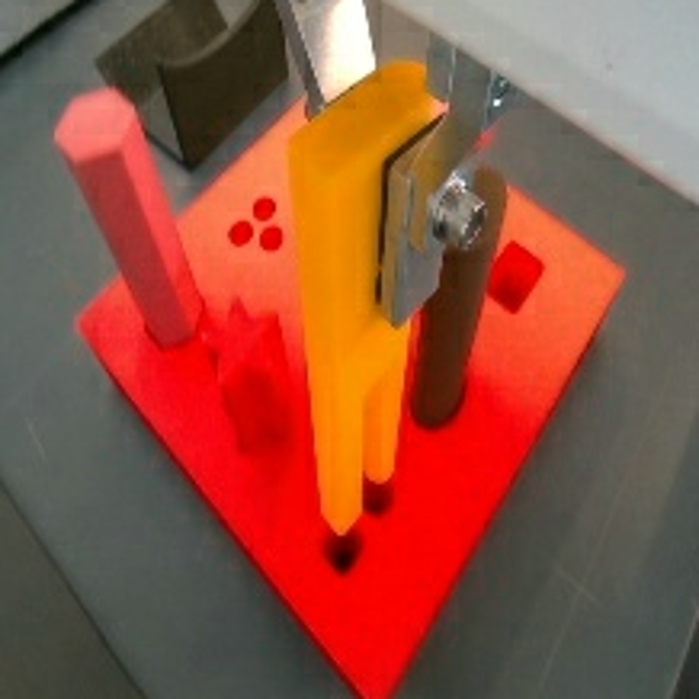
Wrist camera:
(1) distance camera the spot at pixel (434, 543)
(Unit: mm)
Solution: approximately 230 millimeters
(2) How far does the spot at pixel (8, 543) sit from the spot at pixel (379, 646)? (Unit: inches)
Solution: approximately 8.2 inches
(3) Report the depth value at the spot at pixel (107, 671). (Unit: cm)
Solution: approximately 24.5 centimeters
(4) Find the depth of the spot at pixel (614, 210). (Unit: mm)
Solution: approximately 376 millimeters
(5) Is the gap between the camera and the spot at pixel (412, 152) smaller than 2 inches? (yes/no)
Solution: no
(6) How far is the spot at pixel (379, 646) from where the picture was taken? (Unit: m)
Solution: approximately 0.212 meters
